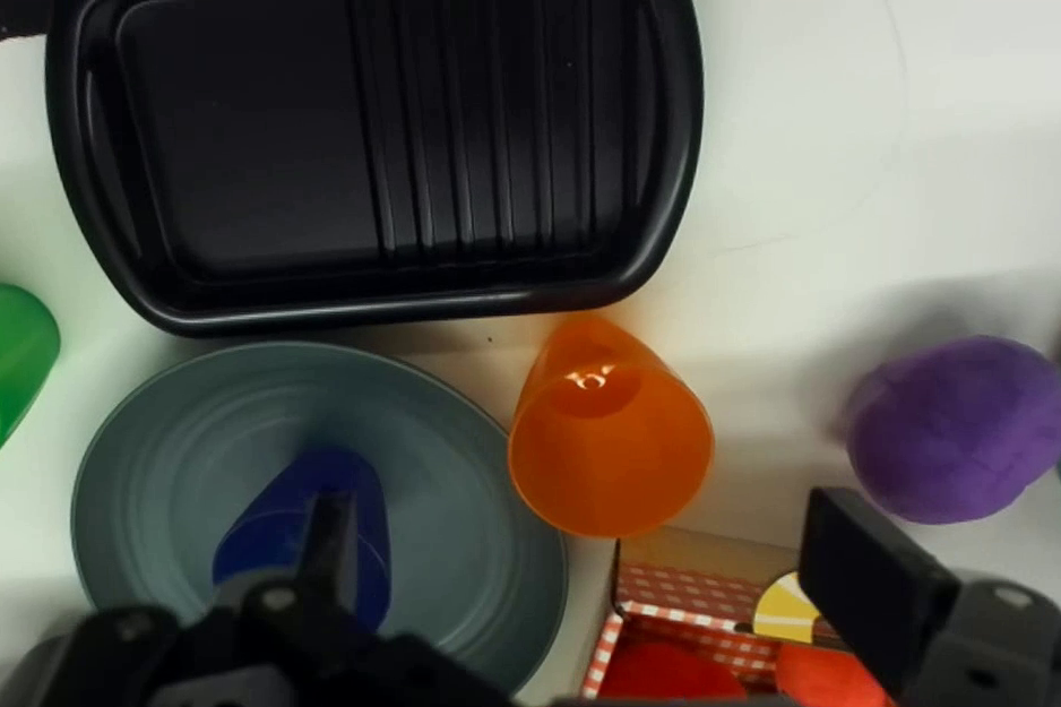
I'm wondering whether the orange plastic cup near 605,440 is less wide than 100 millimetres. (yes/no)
yes
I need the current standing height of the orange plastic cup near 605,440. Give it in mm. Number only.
74
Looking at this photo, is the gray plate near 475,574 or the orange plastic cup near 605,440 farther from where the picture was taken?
gray plate
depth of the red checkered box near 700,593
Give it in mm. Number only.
341
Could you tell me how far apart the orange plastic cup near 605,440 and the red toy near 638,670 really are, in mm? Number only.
119
